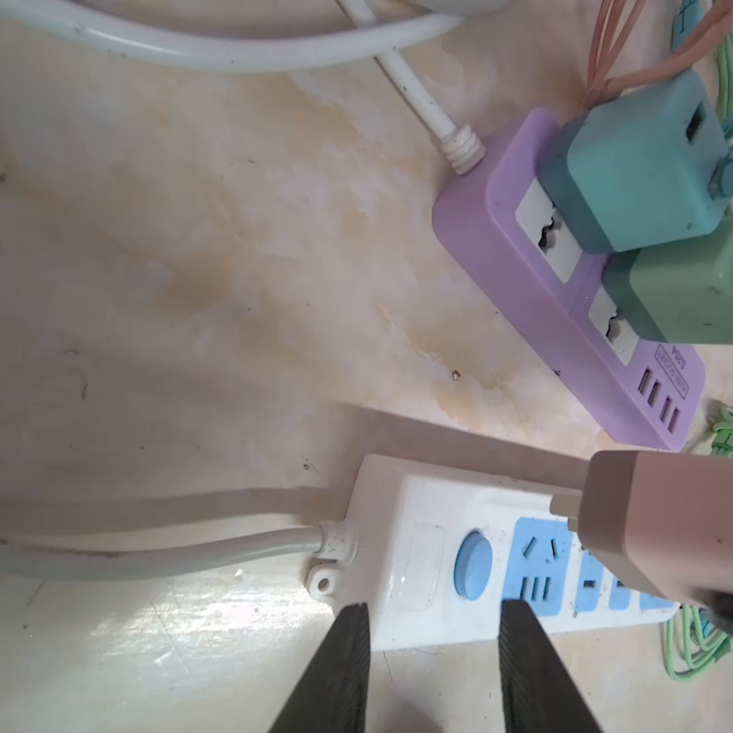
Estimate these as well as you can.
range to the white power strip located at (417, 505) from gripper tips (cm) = 4.4
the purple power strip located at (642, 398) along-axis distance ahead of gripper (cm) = 11.0
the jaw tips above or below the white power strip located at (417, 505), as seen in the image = below
